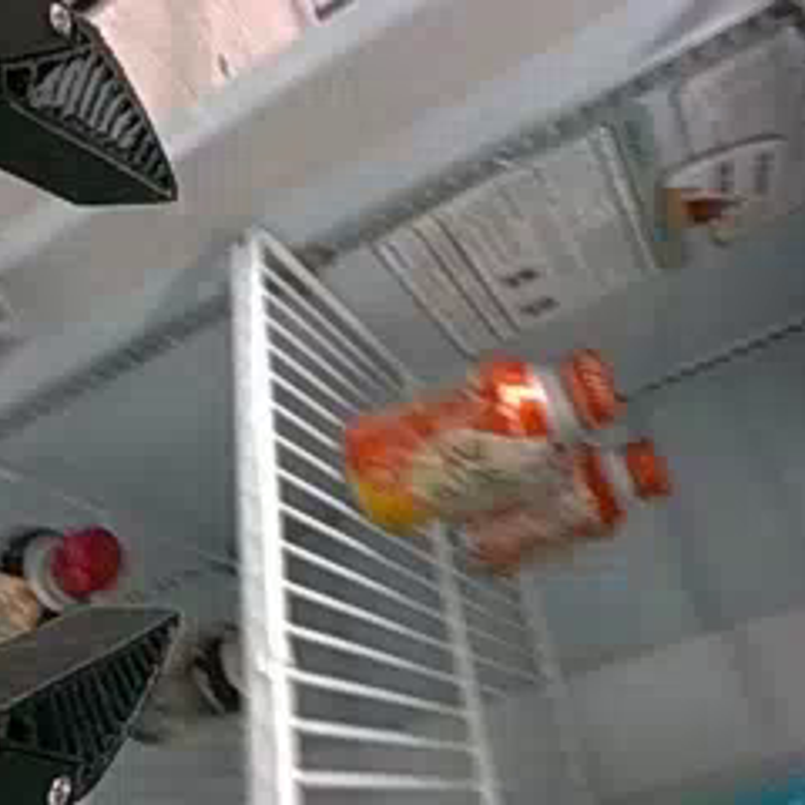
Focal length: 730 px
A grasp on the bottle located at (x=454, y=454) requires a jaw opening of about 6.0 centimetres.
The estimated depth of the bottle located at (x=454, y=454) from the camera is 33.3 centimetres.
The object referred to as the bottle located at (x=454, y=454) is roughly 12.9 centimetres long.
